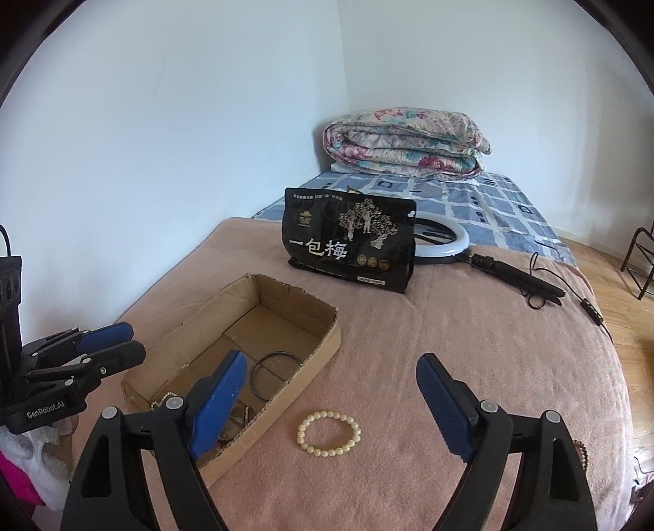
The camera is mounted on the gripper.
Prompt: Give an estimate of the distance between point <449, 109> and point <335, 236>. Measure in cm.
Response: Around 133.2 cm.

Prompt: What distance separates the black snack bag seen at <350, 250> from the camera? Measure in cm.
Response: Around 41.1 cm.

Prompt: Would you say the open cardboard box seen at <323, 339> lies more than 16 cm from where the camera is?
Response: Yes.

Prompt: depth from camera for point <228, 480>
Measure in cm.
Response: Around 18.7 cm.

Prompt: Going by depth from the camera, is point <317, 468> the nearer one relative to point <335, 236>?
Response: Yes.

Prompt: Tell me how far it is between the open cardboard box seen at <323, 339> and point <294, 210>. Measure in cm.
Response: Around 26.6 cm.

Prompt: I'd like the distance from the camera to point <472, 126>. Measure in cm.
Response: Around 75.1 cm.

